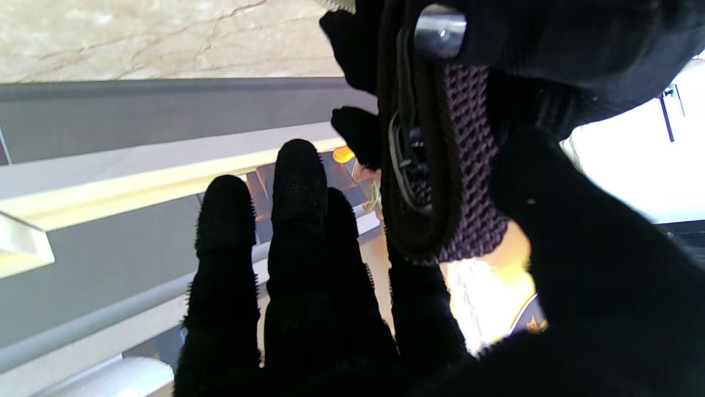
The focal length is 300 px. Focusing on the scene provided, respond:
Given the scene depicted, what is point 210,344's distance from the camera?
89 mm

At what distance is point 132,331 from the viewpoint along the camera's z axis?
292 mm

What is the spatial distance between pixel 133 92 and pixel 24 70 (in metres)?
0.09

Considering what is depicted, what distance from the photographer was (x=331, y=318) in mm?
89

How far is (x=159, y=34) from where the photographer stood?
0.29 metres

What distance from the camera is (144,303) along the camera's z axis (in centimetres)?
30.5

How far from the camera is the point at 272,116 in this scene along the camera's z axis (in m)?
0.46

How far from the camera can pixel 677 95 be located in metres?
2.70

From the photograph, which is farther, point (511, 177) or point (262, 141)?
point (262, 141)

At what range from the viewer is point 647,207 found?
3293 mm

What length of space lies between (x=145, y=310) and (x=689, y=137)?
4311mm

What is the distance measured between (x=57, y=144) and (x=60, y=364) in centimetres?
20.9

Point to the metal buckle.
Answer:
(439,25)

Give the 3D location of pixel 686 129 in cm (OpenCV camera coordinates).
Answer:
(318.4, -65.4, 279.6)

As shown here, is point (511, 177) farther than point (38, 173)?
No

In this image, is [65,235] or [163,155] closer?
[65,235]

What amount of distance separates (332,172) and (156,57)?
0.27 meters

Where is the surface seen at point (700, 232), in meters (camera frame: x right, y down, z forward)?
(3.765, 0.371, 3.164)
